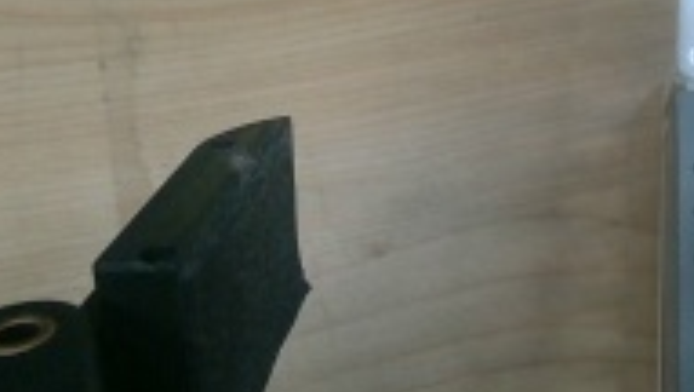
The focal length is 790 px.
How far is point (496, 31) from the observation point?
0.203 m

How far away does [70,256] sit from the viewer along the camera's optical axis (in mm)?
193

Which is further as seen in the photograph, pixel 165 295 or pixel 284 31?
pixel 284 31

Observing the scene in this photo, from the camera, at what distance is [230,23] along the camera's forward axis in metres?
0.214

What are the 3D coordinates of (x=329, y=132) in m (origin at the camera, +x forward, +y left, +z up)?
(0.197, 0.004, 0.016)

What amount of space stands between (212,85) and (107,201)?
0.038 meters

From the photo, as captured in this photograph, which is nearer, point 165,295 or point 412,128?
point 165,295

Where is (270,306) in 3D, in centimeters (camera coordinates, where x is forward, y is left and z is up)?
(9.6, 0.9, -1.3)

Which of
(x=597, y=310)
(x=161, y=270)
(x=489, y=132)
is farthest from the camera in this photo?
(x=489, y=132)

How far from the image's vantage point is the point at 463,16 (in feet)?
0.675

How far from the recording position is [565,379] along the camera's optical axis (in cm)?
16.6

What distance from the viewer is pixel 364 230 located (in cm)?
18.6

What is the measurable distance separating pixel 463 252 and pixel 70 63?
0.374ft

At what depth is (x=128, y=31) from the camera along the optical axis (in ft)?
0.711

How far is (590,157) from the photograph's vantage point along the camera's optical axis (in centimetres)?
18.5

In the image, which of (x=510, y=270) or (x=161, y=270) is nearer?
(x=161, y=270)

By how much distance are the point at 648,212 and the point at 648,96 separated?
3.2 centimetres

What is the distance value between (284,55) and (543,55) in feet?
0.220

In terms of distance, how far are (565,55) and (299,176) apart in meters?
0.074

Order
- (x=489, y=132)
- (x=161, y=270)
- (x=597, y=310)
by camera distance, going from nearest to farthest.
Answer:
(x=161, y=270) → (x=597, y=310) → (x=489, y=132)

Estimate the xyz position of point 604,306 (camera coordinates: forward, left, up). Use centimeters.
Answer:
(17.1, -5.7, -2.5)

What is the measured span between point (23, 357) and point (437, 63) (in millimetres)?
148

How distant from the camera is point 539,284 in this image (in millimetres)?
175
